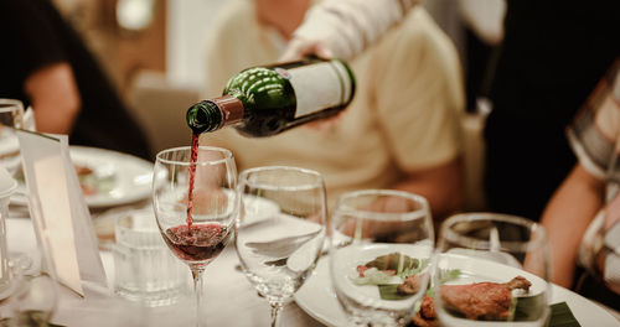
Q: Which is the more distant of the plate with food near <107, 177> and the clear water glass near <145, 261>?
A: plate with food
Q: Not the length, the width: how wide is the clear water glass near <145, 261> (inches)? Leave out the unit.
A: 2.9
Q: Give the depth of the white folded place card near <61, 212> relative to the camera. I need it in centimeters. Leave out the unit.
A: 111.6
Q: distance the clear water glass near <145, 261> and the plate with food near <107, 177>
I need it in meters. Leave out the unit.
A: 0.527
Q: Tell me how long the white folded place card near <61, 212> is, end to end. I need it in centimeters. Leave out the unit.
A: 20.7
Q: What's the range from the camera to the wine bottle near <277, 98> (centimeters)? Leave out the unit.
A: 125.5
